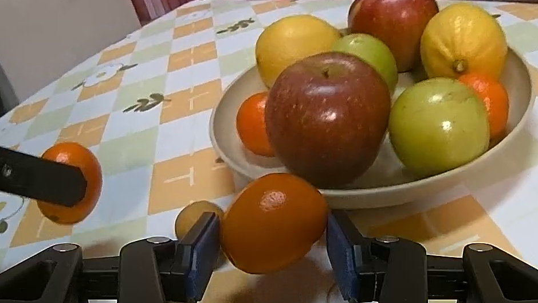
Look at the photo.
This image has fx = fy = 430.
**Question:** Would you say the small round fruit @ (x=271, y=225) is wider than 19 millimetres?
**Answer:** yes

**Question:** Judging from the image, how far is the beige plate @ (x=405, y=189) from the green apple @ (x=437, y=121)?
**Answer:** 31 millimetres

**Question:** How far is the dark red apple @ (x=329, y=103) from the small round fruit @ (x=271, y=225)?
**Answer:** 69 millimetres

